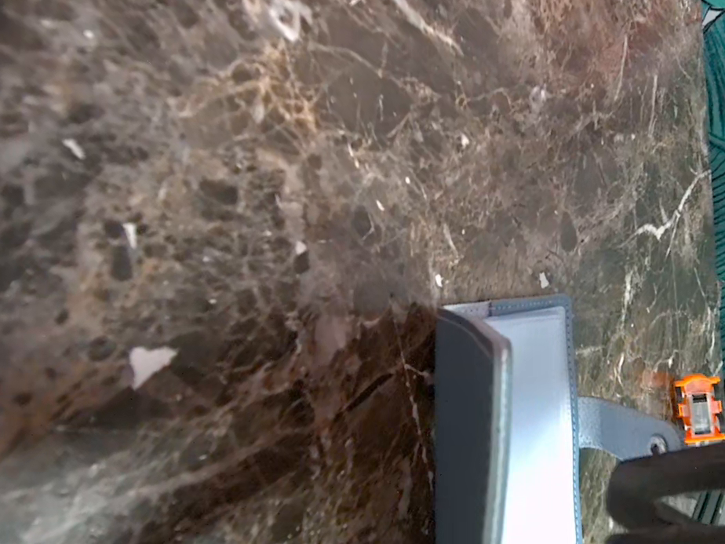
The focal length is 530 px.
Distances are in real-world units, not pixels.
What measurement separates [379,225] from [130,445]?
0.07 m

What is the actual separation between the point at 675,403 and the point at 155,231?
344 millimetres

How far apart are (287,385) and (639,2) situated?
0.30 metres

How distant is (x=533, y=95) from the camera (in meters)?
0.20

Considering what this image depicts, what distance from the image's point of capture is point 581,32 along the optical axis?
0.23 meters

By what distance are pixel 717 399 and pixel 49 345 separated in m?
0.36

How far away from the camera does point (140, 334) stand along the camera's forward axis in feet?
0.35

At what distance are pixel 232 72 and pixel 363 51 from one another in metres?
0.04

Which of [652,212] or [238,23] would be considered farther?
[652,212]

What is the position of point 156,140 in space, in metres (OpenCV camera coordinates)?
(-0.036, -0.022, 0.110)

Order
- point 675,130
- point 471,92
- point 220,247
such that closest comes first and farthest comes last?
point 220,247, point 471,92, point 675,130

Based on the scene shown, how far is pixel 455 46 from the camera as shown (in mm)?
170

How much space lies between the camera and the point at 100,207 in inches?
4.08

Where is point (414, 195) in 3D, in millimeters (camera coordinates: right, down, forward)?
(16, -21, 156)

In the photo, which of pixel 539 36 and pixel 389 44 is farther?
pixel 539 36

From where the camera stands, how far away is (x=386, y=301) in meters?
0.15

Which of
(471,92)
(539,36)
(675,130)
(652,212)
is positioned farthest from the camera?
(675,130)

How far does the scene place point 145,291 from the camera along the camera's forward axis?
4.25 inches

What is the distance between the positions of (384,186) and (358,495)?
7.7 centimetres

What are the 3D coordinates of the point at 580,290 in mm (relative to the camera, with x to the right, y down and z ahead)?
(101, 8, 230)

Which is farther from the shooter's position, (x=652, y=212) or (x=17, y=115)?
(x=652, y=212)

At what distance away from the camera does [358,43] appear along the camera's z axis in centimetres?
14.4

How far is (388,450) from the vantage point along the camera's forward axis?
5.75 inches
